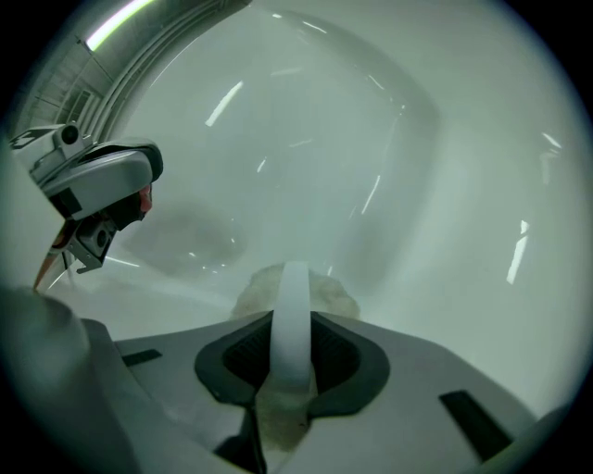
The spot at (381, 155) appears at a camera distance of 0.20 metres.
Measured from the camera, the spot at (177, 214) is 0.18 metres away.
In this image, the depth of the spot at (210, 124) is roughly 0.16 metres.
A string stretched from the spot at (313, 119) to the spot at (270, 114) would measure 0.07 metres.
